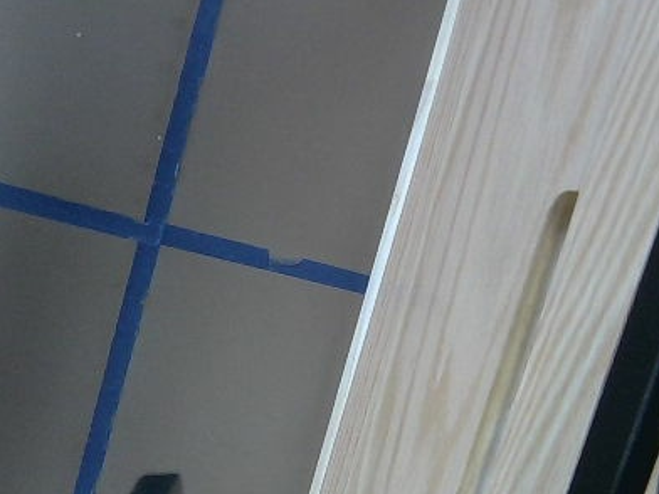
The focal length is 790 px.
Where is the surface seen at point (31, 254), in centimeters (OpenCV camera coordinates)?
(-12.9, 0.4, 34.6)

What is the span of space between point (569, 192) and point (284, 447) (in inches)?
8.46

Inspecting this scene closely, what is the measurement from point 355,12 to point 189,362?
6.99 inches

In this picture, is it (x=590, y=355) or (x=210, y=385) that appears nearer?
(x=590, y=355)

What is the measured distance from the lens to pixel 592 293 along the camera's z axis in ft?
0.682

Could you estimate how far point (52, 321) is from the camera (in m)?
0.352

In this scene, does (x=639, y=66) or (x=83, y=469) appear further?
(x=83, y=469)

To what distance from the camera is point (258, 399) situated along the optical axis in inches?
14.98

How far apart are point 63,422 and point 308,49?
0.203m

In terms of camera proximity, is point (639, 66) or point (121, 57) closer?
point (639, 66)

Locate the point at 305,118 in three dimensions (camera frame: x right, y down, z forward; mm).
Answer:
(-11, -58, 365)

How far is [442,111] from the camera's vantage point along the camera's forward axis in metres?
0.345

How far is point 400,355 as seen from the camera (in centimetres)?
32.6

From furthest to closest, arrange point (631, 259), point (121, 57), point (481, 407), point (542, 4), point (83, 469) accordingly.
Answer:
point (83, 469) → point (121, 57) → point (542, 4) → point (481, 407) → point (631, 259)

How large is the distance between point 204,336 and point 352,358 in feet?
0.235

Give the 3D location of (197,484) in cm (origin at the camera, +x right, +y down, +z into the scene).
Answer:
(-6.4, 11.6, 38.0)

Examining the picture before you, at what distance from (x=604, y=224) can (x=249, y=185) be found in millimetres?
190

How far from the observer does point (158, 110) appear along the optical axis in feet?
1.145

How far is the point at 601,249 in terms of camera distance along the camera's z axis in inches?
8.26

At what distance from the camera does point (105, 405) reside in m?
0.364

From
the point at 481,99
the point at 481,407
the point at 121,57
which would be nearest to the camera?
the point at 481,407

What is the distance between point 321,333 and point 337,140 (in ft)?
0.305

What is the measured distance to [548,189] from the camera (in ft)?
0.803
